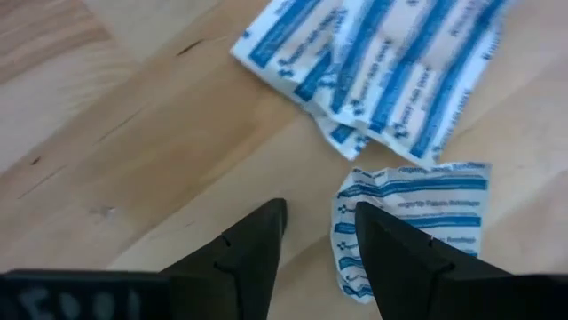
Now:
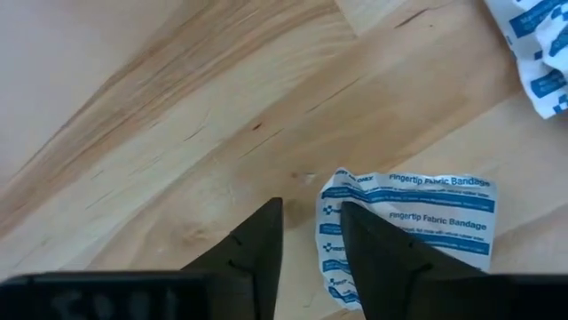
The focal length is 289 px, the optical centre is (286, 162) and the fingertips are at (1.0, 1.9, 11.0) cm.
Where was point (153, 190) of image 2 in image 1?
out of view
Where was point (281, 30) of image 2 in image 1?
[48, 54]
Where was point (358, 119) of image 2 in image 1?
[154, 147]
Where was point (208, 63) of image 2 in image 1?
out of view
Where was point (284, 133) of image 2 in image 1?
[72, 167]
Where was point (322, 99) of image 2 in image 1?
[110, 128]
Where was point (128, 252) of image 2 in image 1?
out of view
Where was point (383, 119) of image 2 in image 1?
[181, 145]
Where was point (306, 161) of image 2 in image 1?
[103, 195]
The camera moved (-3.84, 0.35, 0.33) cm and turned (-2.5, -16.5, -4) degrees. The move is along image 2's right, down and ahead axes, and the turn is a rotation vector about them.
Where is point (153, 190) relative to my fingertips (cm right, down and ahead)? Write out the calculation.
Match in image 1: out of view, so can't triangulate
Depth by eye ~ 11.7 cm
Right of the camera = (x - centre x) * depth / focal length = (153 - 286) * 11.7 / 289 = -5.4 cm
Down from the camera = (y - centre y) * depth / focal length = (190 - 162) * 11.7 / 289 = 1.1 cm
From the fingertips = (right, down, depth) - fingertips = (-5.4, 1.1, 11.7) - (1.0, 1.9, 11.0) = (-6.4, -0.8, 0.7) cm
Would closing now pinch that exact spot? no
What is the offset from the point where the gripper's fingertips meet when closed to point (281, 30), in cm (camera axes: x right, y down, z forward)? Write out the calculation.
Match in image 1: (48, 54)
Lens distortion: small
Corrected for the turn = (48, 54) rotated by (2.5, 16.5, 4) degrees = (168, 47)
Shift in x = 168 - 281 = -113 px
Pixels from centre = 168 - 286 = -118 px
Depth = (focal length * move right - pixels from centre * move ahead) / shift = (289 * (-3.84) - (-118) * 0.33) / (-113) = (-1109.76 - (-38.94)) / (-113) = -1070.82 / (-113) = 9.5 cm
Right of the camera = (x - centre x) * depth / focal length = (281 - 286) * 9.5 / 289 = -0.2 cm
Down from the camera = (y - centre y) * depth / focal length = (30 - 162) * 9.5 / 289 = -4.3 cm
From the fingertips = (right, down, depth) - fingertips = (-0.2, -4.3, 9.5) - (1.0, 1.9, 11.0) = (-1.2, -6.2, -1.5) cm
Would closing now pinch that exact spot? no
